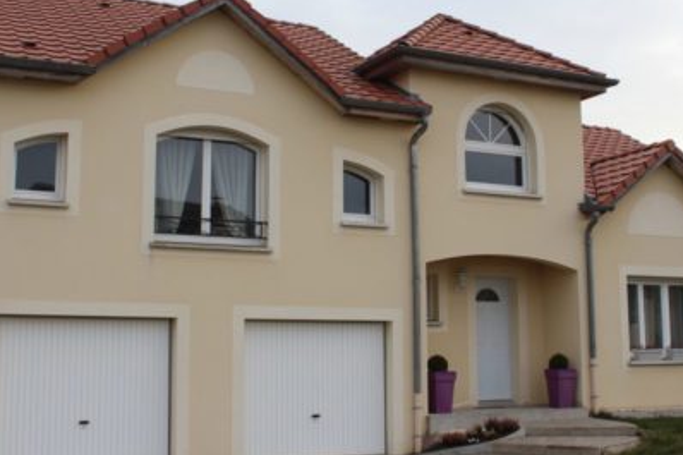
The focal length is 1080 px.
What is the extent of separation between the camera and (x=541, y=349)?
1839cm

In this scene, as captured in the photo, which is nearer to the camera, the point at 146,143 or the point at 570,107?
the point at 146,143

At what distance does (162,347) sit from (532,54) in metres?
8.14

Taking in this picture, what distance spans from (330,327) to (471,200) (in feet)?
10.4

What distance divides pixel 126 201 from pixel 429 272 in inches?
225

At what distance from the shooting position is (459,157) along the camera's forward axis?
16676 mm

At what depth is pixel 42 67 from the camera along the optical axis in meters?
13.2

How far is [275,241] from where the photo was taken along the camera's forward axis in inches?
584

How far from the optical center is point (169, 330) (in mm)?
14155

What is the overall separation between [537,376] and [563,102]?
466 centimetres

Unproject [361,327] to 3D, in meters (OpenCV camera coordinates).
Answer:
(0.29, 1.43, 15.56)

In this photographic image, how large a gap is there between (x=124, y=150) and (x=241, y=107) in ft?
5.92

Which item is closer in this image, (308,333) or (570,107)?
(308,333)

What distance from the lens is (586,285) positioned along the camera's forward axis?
17.8 m

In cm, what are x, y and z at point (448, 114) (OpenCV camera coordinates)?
(167, -176, 1668)

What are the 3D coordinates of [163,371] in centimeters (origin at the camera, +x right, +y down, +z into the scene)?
(-230, 187, 1409)

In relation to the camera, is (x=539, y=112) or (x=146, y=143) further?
(x=539, y=112)

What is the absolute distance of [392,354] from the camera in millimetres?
15592

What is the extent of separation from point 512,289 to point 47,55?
28.9ft

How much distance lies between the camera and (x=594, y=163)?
19944mm

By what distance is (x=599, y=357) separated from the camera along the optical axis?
17.7 m
